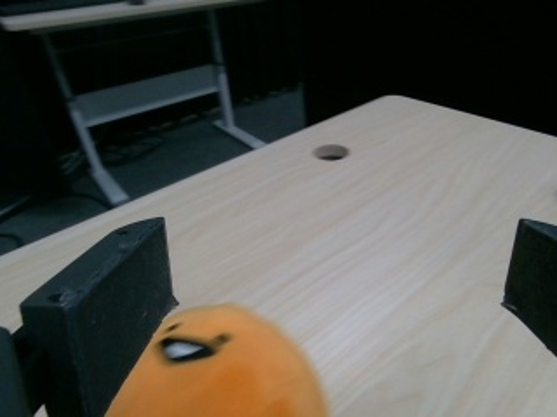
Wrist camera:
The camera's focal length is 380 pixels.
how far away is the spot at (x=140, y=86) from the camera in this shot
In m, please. 1.96
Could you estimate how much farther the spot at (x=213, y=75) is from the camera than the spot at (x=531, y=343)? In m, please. 1.88
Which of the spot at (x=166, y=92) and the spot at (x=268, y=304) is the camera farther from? spot at (x=166, y=92)
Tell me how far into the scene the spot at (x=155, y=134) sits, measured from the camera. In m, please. 2.34
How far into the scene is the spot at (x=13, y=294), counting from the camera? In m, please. 0.35
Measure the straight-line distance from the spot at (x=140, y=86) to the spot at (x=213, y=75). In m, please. 0.40
